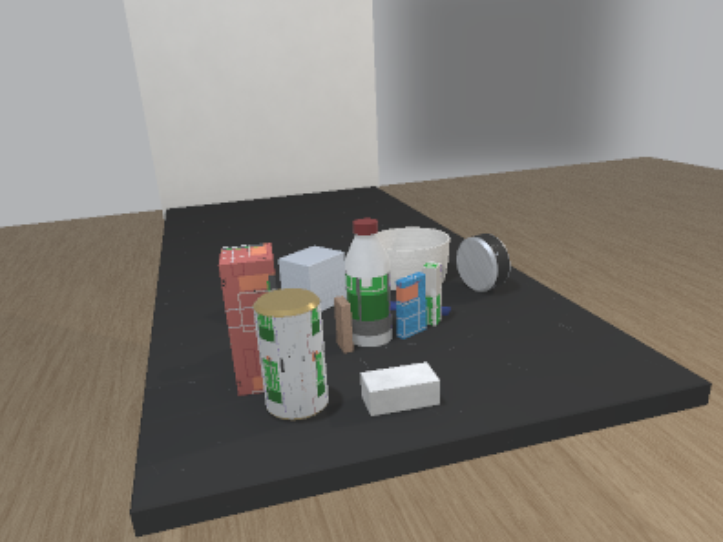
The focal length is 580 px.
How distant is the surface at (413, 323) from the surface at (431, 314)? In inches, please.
1.5
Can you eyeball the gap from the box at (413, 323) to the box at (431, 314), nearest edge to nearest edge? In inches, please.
0.4
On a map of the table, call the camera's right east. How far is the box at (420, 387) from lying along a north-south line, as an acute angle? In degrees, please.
78
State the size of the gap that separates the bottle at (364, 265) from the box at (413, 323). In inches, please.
0.3
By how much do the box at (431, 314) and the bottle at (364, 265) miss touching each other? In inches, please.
2.0
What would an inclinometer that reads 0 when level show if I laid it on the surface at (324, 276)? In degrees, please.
90
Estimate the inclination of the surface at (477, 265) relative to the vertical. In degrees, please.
0
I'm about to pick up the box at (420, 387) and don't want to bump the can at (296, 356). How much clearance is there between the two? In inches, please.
1.4
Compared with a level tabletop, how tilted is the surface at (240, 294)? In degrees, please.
90
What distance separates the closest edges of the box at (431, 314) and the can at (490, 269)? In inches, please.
4.2
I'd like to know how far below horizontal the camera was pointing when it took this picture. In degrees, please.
19
